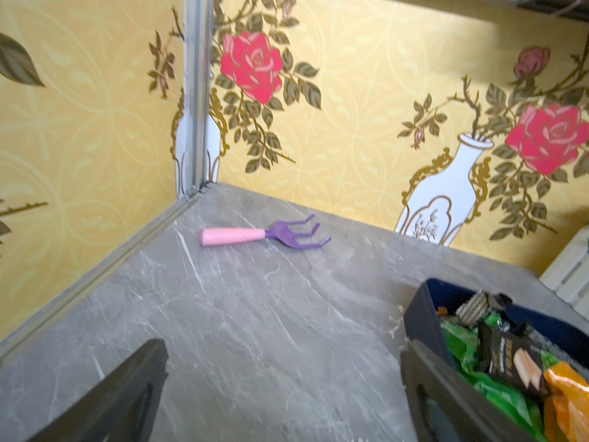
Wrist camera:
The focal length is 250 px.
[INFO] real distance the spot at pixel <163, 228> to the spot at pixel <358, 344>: 0.327 m.
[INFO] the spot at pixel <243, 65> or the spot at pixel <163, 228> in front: The spot at pixel <163, 228>.
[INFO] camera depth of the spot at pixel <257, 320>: 0.287 m.
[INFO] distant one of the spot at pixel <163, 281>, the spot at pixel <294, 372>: The spot at pixel <163, 281>.
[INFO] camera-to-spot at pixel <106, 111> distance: 0.305 m.
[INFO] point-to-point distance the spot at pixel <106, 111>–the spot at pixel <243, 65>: 0.272 m.
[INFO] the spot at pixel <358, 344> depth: 0.292 m.
